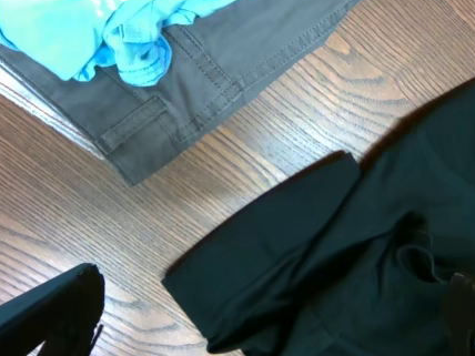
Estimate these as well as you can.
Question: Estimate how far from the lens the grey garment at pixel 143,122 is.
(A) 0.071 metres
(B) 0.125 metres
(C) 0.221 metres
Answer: (C) 0.221 metres

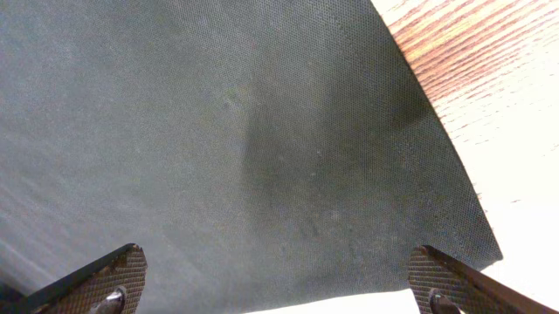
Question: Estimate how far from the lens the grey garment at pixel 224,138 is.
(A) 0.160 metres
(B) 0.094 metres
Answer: (A) 0.160 metres

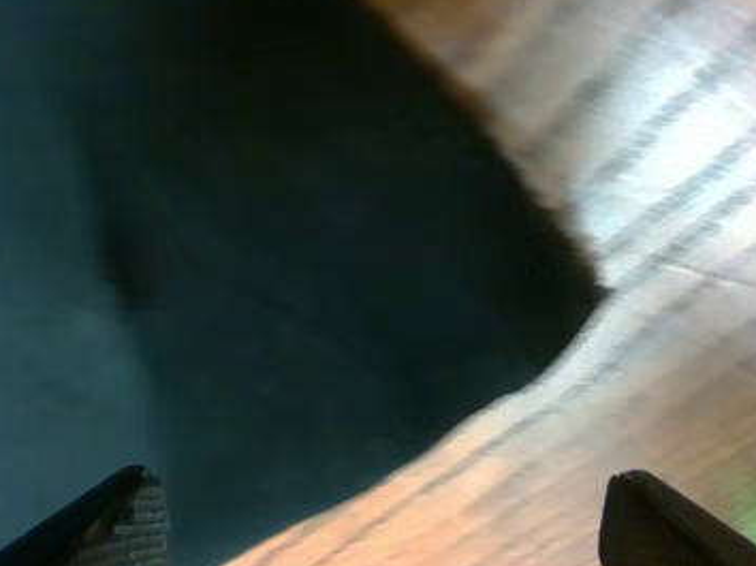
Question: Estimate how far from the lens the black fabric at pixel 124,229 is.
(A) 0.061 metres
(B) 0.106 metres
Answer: (B) 0.106 metres

